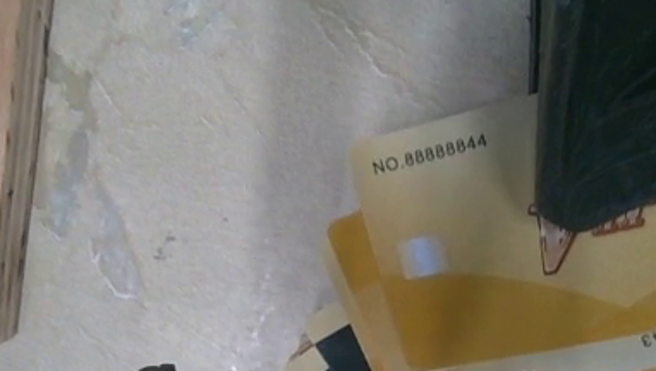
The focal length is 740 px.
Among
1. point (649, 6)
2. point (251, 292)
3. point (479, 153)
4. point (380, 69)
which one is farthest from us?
point (251, 292)

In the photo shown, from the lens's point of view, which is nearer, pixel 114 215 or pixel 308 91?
pixel 308 91

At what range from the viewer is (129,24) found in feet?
0.663

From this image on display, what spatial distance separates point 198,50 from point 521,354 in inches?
4.39

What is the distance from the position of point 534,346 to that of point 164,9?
12.5 cm

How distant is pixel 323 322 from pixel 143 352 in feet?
0.241

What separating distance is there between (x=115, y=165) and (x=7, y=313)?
0.059 meters

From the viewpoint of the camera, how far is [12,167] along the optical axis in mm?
209

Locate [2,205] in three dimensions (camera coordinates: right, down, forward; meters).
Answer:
(-0.089, 0.006, 0.210)

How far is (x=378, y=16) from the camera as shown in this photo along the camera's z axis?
0.183m

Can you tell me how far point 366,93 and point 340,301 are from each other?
0.174 ft

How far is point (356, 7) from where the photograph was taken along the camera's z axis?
18.4 cm

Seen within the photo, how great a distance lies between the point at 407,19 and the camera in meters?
0.181

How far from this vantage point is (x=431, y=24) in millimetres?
179

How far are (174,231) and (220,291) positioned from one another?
2.1 centimetres

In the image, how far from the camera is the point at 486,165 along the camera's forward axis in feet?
0.498

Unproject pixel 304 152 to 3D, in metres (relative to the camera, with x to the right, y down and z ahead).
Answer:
(-0.006, -0.008, 0.194)

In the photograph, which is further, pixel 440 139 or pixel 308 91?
pixel 308 91

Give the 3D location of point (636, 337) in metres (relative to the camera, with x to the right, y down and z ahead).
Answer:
(0.065, 0.032, 0.148)

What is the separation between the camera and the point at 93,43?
20.6 centimetres

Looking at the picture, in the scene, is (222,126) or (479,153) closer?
(479,153)

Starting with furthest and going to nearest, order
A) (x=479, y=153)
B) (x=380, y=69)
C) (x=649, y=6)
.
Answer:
(x=380, y=69)
(x=479, y=153)
(x=649, y=6)

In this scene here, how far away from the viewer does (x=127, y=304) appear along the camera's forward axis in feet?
0.713
